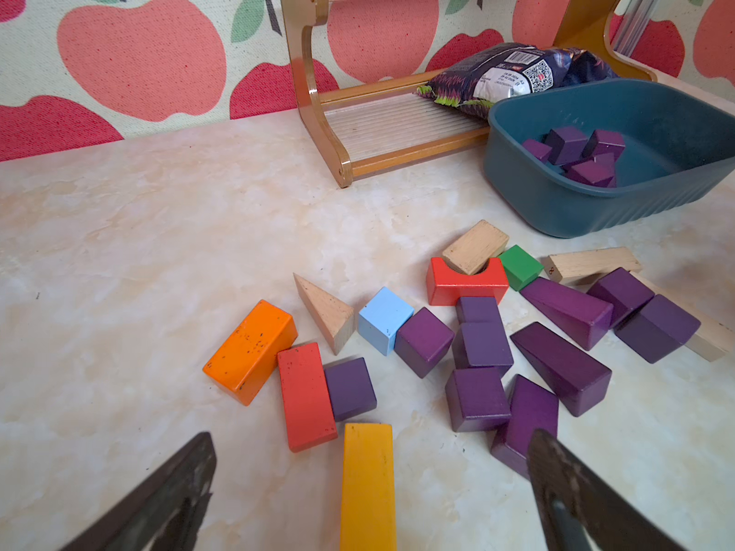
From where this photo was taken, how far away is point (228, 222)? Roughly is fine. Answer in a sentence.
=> The distance from the camera to point (228, 222) comes out to 13 inches.
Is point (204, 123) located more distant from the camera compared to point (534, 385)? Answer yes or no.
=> yes
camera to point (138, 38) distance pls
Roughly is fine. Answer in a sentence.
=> The picture puts point (138, 38) at a depth of 15 inches.
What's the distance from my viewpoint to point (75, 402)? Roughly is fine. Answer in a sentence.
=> The z-distance from the camera to point (75, 402) is 8 inches.
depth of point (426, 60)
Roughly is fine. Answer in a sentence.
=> In camera coordinates, point (426, 60) has a depth of 21 inches.
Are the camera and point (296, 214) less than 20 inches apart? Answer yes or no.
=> yes
